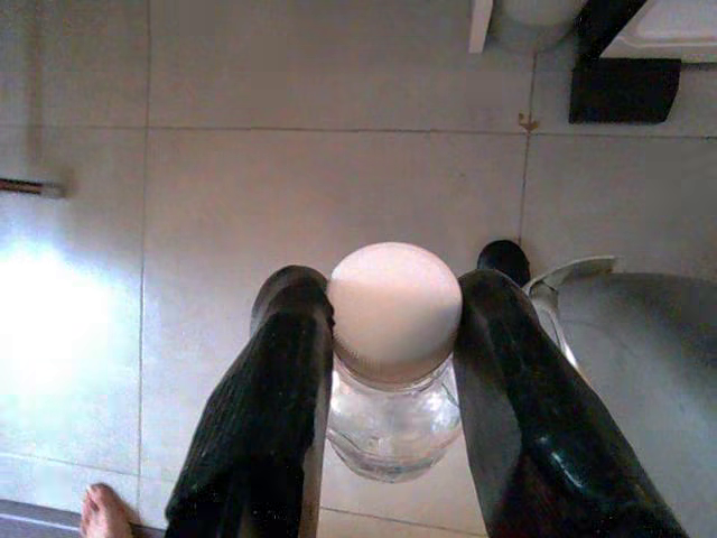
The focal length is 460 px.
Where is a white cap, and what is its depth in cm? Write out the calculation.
Location: (394, 294)
Edge pixels: (394, 242), (394, 383)
Span in the image = 383 - 242 = 141 px
Real span ≈ 2.9 cm
Distance = focal length * real span / span in the image = 460 * 2.9 / 141 = 9.5 cm
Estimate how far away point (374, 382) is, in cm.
9.1
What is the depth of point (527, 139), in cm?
59.7
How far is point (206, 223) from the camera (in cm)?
68.8
